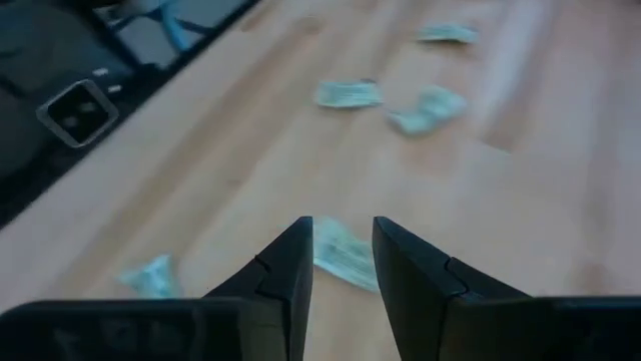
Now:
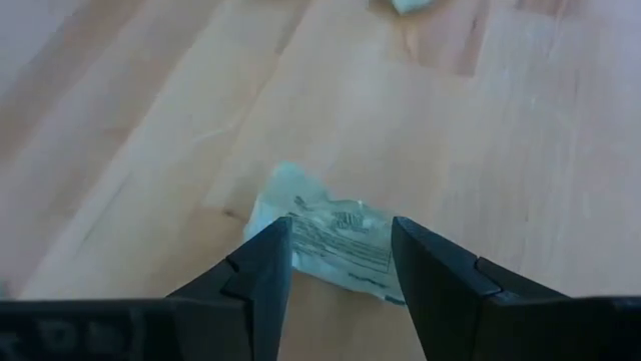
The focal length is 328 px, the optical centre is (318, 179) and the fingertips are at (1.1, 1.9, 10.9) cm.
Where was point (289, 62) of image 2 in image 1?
[337, 153]
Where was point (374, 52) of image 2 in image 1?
[387, 155]
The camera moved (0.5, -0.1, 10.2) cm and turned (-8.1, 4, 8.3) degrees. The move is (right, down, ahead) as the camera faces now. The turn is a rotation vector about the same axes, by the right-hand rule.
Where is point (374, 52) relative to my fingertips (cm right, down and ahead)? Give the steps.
In image 1: (387, 155)
Lens distortion: small
Corrected for the turn = (387, 155) rotated by (8.1, -4, -8.3) degrees = (357, 100)
Shift in y = 100 − 52 = 48 px
Pixels from centre = 100 − 179 = -79 px
Depth = (focal length × move down − pixels from centre × move ahead) ÷ shift = (328 × (-0.1) − (-79) × 10.2) ÷ 48 = (-32.8 − (-805.8)) ÷ 48 = 773 ÷ 48 = 16.1 cm
Right of the camera = (x − centre x) × depth ÷ focal length = (374 − 318) × 16.1 ÷ 328 = 2.7 cm
Down from the camera = (y − centre y) × depth ÷ focal length = (52 − 179) × 16.1 ÷ 328 = -6.2 cm
Offset = (right, down, depth) − fingertips = (2.7, -6.2, 16.1) − (1.1, 1.9, 10.9) = (1.6, -8.1, 5.2) cm
Between the fingers? no
